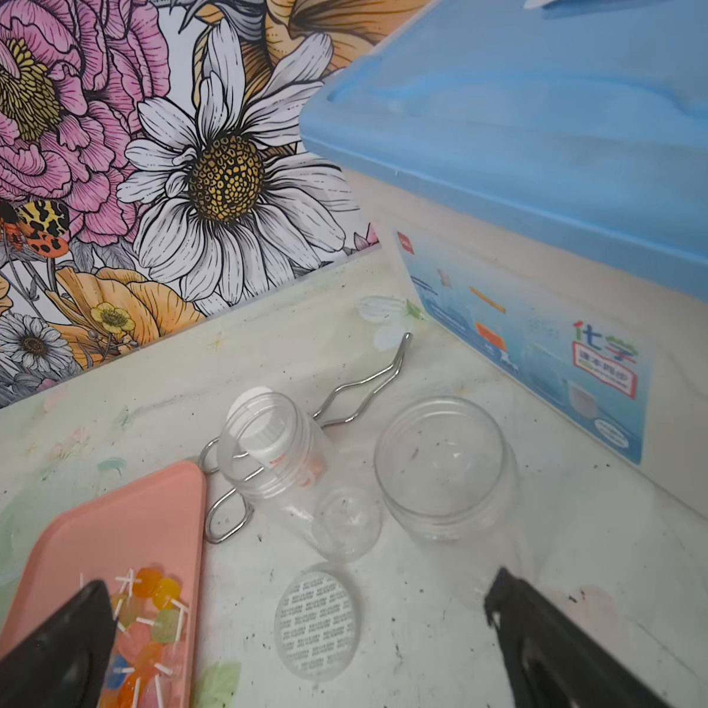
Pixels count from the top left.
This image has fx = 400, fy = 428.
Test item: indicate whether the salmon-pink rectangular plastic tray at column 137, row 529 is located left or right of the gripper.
Left.
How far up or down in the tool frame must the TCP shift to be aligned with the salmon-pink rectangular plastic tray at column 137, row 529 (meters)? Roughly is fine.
Down 0.20 m.
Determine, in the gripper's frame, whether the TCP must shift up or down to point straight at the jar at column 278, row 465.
Down.
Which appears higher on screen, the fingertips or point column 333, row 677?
The fingertips.
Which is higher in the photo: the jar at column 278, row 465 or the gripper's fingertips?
The jar at column 278, row 465.
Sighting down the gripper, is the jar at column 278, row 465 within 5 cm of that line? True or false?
False.
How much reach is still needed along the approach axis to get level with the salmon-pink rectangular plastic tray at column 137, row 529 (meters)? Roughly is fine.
0.21 m.
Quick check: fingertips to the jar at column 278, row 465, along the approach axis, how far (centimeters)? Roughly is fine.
17 cm.
